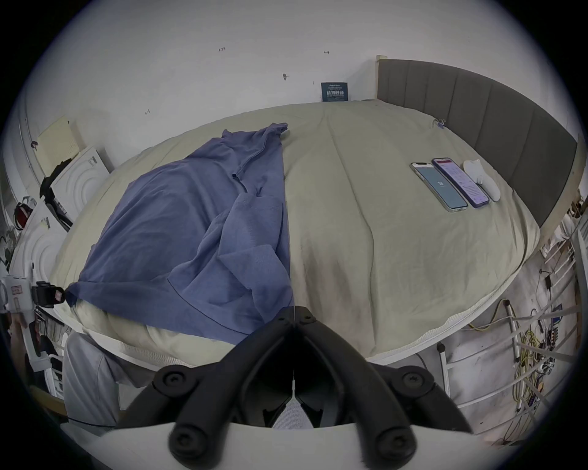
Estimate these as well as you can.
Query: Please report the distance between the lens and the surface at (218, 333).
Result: Roughly 14.9 cm
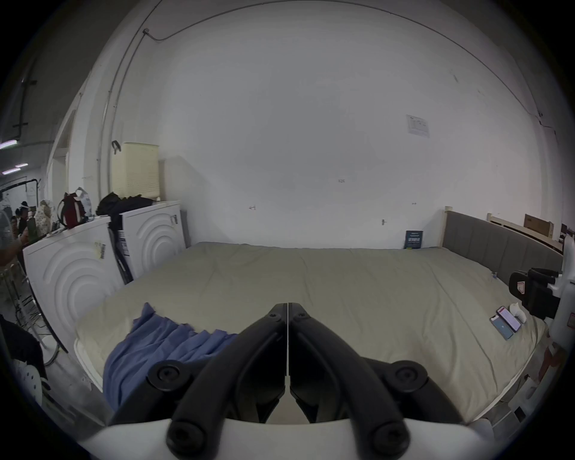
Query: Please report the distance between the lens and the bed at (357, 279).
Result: Roughly 72.3 cm
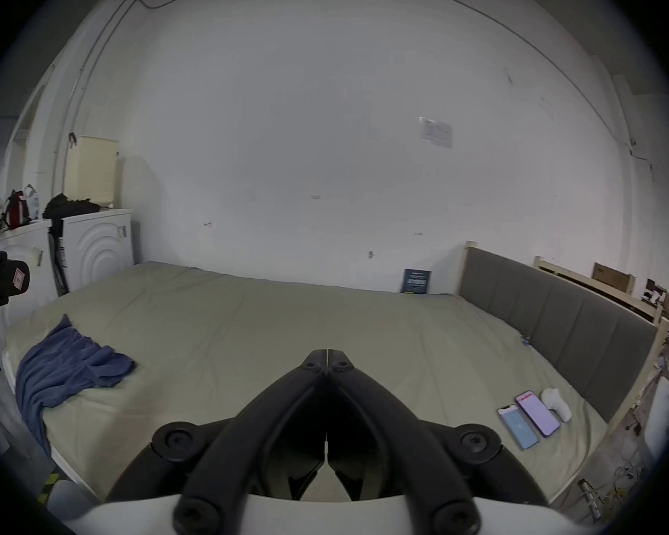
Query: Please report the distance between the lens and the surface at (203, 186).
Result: Roughly 107.6 cm
